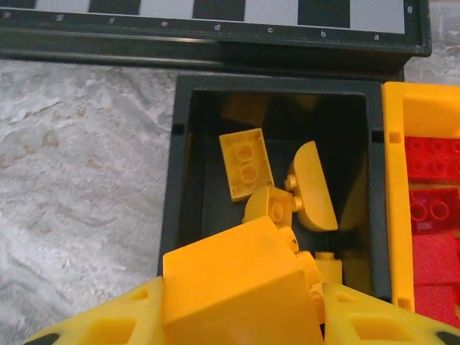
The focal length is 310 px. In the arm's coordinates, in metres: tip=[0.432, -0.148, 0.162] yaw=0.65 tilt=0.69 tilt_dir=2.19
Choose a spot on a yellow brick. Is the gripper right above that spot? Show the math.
Yellow brick: at (237, 292)
Where the gripper would land: (244, 302)
Offset right in the image ≈ -0.002 m
Offset up in the image ≈ 0.004 m
Image right, in the arm's axes = (cos(yaw), sin(yaw)) = (cos(0.65), sin(0.65)) = (0.796, 0.605)
Image up, in the arm's axes = (-sin(yaw), cos(yaw)) = (-0.605, 0.796)
Move = offset right × image right + offset up × image up = -0.002 × (0.796, 0.605) + 0.004 × (-0.605, 0.796) = (-0.004, 0.002) m
Goal = tip + move = (0.432, -0.148) + (-0.004, 0.002) = (0.428, -0.146) m
Distance to move = √((-0.004)² + 0.002²) = 0.004 m
Lined up (within 0.02 m)? 0.004 < 0.02, so yes
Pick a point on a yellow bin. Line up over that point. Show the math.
Yellow bin: at (394, 194)
Where the gripper would land: (244, 302)
Offset right in the image ≈ 0.082 m
Offset up in the image ≈ 0.047 m
Image right, in the arm's axes = (cos(yaw), sin(yaw)) = (cos(0.65), sin(0.65)) = (0.796, 0.605)
Image up, in the arm's axes = (-sin(yaw), cos(yaw)) = (-0.605, 0.796)
Move = offset right × image right + offset up × image up = 0.082 × (0.796, 0.605) + 0.047 × (-0.605, 0.796) = (0.037, 0.087) m
Goal = tip + move = (0.432, -0.148) + (0.037, 0.087) = (0.469, -0.061) m
Distance to move = √(0.037² + 0.087²) = 0.095 m
Already lined up (within 0.02 m)? 0.095 ≥ 0.02, so no
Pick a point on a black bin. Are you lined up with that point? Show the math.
Black bin: at (186, 194)
Where the gripper would land: (244, 302)
Offset right in the image ≈ -0.032 m
Offset up in the image ≈ 0.049 m
Image right, in the arm's axes = (cos(yaw), sin(yaw)) = (cos(0.65), sin(0.65)) = (0.796, 0.605)
Image up, in the arm's axes = (-sin(yaw), cos(yaw)) = (-0.605, 0.796)
Move = offset right × image right + offset up × image up = -0.032 × (0.796, 0.605) + 0.049 × (-0.605, 0.796) = (-0.055, 0.020) m
Goal = tip + move = (0.432, -0.148) + (-0.055, 0.020) = (0.377, -0.128) m
Distance to move = √((-0.055)² + 0.020²) = 0.059 m
Lined up (within 0.02 m)? 0.059 ≥ 0.02, so no
